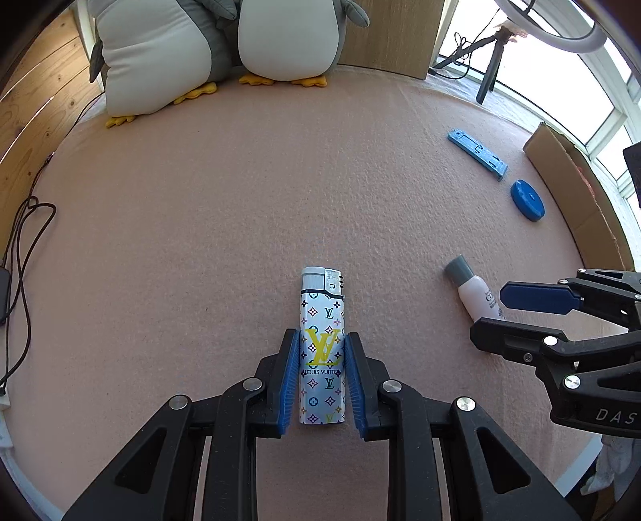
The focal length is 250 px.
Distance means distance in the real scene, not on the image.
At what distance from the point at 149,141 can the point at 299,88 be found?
174 millimetres

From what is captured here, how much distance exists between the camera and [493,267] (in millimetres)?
158

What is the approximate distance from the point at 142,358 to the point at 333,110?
10.34 inches

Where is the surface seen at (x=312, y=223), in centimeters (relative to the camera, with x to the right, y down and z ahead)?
(-0.6, -3.1, 15.4)

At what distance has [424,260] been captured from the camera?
0.153 m

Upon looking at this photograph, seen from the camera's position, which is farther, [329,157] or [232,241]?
[329,157]

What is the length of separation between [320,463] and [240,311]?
95mm

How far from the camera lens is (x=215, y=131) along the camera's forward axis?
0.598 ft

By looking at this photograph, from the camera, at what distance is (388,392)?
0.074m

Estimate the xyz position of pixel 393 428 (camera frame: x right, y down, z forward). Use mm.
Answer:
(22, 48, 63)

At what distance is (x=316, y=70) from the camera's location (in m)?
0.209

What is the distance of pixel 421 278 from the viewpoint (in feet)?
0.484

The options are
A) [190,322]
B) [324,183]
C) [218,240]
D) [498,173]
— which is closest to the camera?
[190,322]

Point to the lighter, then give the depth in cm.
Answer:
(322, 348), 11.2 cm

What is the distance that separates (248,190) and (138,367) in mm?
137

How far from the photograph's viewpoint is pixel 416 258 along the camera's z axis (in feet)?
0.501

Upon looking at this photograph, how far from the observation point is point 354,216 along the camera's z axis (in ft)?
0.522

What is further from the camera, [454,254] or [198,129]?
[198,129]
